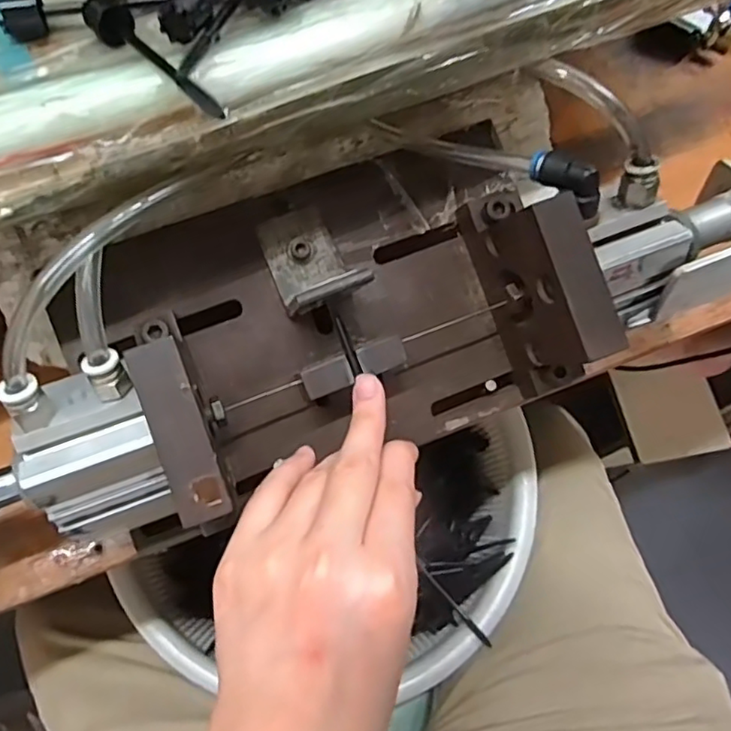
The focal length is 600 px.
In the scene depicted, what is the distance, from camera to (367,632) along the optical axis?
0.630 feet

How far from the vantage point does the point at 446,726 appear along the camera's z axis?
1.452 ft

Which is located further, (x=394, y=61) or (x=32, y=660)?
(x=32, y=660)

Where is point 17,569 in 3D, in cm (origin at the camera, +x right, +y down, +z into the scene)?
(-17.5, 10.2, 28.8)

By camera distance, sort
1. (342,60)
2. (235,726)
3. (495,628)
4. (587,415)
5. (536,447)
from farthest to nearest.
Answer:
(587,415), (536,447), (495,628), (342,60), (235,726)

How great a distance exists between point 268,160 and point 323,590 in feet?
0.72

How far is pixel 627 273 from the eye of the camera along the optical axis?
0.894 feet

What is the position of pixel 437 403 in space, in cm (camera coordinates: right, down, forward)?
(3.6, 1.9, 31.6)

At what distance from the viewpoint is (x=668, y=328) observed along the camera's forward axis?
0.37 meters

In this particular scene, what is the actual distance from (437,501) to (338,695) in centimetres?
33.0

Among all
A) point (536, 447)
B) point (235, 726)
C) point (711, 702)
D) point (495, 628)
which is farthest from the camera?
point (536, 447)

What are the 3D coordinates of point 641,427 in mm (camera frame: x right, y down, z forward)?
(403, 89, 935)

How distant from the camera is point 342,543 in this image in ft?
0.67

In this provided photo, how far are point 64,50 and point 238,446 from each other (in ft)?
0.61

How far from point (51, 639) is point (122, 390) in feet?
1.09

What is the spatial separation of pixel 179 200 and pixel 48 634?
14.17 inches

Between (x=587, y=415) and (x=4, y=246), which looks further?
(x=587, y=415)

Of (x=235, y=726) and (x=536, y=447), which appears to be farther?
(x=536, y=447)

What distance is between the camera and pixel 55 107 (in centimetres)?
19.2

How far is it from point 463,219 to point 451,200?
12mm

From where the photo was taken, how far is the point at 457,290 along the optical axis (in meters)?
0.32

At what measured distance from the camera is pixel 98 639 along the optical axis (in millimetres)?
448

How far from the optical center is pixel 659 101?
0.42m
